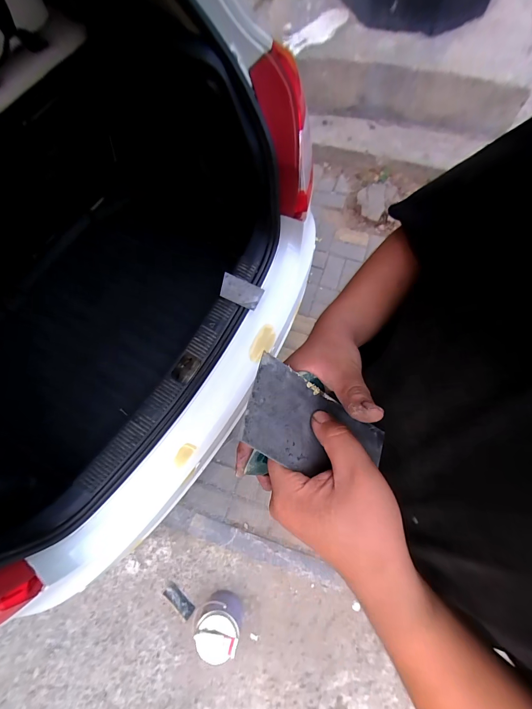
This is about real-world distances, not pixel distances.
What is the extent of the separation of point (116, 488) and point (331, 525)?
75.3 cm

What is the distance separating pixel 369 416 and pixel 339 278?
1.573 m

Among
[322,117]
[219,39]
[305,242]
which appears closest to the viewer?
[219,39]

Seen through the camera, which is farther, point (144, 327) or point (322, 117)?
point (322, 117)

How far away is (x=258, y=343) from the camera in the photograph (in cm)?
90.0

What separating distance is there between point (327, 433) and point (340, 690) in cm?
146.6

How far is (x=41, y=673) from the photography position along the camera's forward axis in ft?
3.828

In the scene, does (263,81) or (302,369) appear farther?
(263,81)

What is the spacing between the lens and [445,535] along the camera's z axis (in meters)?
0.229

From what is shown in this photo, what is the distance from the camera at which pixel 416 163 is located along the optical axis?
1.764 m

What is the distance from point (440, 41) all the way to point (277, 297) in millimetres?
1642

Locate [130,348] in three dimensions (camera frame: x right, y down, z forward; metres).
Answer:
(-0.455, -0.020, 1.034)

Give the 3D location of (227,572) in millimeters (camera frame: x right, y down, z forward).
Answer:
(-157, 882, 1243)

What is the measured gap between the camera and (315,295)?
5.415 feet

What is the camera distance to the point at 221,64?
681mm

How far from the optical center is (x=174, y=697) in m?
1.150

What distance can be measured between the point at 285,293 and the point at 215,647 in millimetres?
1226

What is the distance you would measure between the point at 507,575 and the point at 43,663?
175.8 centimetres

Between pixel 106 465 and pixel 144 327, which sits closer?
pixel 106 465

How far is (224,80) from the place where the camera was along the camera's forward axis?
2.238ft

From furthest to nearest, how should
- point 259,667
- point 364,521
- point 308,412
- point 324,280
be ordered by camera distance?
point 324,280, point 259,667, point 308,412, point 364,521

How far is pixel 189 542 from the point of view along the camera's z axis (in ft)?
4.216

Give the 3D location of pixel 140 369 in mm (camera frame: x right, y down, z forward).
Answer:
(-412, 51, 1005)
